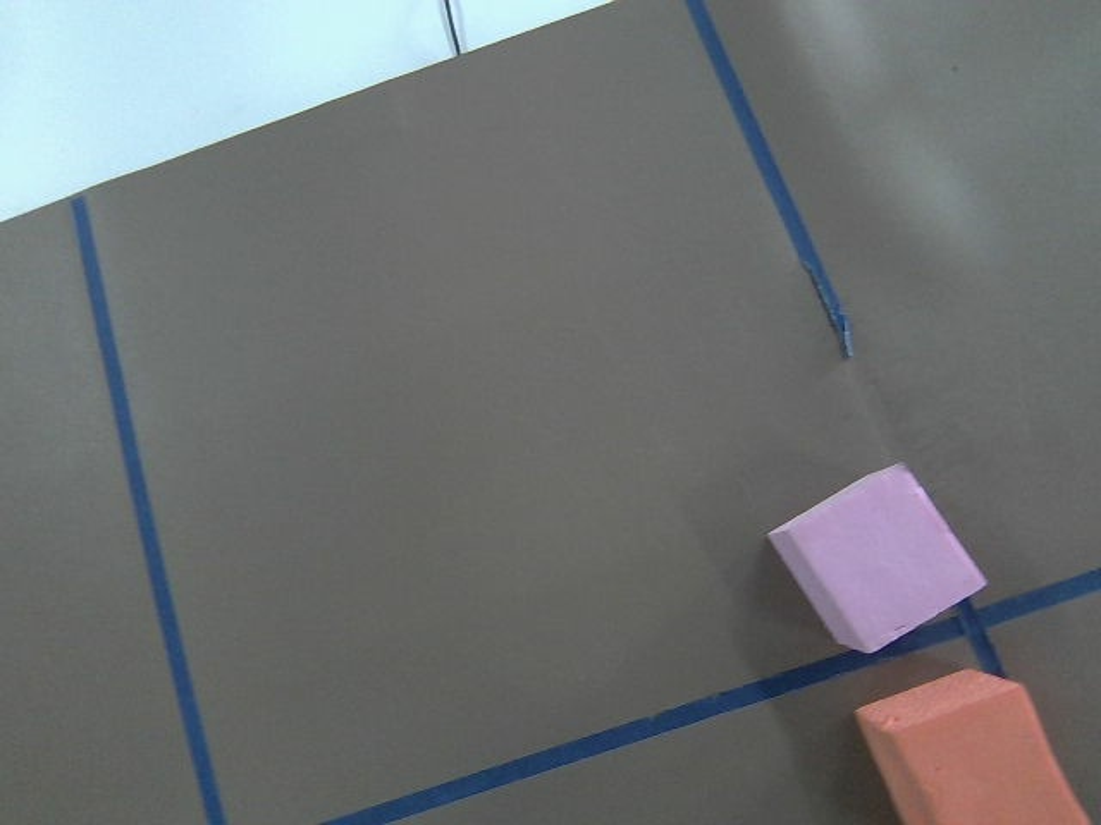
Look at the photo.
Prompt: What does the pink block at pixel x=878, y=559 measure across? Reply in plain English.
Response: I'd estimate 7.1 centimetres.

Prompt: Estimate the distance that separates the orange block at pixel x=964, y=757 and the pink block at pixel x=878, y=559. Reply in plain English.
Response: Best guess: 8.8 centimetres.

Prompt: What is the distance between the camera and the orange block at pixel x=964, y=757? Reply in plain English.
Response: Close to 33.6 centimetres.

